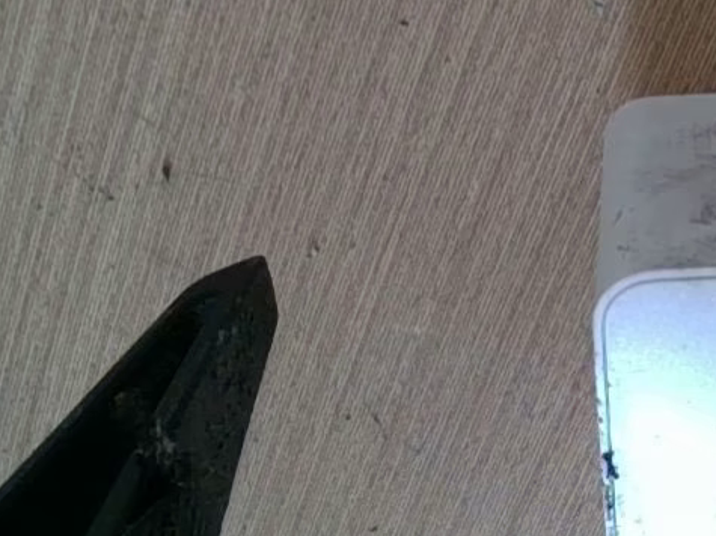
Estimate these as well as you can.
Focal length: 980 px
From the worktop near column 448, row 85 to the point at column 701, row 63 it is 4 centimetres.
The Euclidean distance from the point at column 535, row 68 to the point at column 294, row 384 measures 6 centimetres.
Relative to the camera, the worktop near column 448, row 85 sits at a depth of 14 centimetres.
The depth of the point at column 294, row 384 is 17 centimetres.
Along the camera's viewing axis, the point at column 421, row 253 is 15 centimetres out.
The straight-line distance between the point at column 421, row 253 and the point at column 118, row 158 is 5 centimetres.
